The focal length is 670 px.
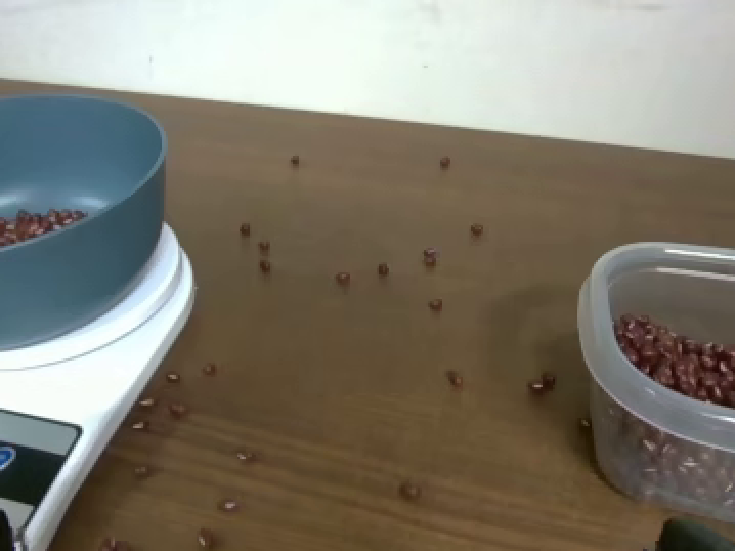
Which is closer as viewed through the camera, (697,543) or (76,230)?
(697,543)

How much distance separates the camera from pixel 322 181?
521mm

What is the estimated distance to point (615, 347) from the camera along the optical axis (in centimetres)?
25.9

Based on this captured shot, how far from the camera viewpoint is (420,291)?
40.9cm

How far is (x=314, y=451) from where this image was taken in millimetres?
305

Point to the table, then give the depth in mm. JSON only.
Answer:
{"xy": [365, 547], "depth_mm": 266}

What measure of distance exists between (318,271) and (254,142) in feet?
0.664

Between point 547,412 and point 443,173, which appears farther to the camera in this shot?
point 443,173

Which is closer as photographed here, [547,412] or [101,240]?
[101,240]

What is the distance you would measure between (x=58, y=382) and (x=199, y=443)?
0.234ft

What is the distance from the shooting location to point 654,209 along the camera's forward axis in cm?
50.3

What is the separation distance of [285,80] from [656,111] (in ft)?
1.071

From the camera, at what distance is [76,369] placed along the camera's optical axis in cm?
30.6

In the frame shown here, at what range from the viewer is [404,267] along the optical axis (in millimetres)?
430

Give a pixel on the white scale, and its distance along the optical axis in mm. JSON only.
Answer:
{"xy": [132, 324], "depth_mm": 322}

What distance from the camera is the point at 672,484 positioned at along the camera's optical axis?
0.272m

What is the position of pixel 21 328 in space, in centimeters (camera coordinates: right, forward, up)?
(-15.2, 28.3, -2.3)

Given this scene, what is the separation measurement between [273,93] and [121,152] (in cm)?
28.6

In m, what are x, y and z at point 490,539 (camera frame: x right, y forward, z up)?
(0.050, 0.271, -0.109)
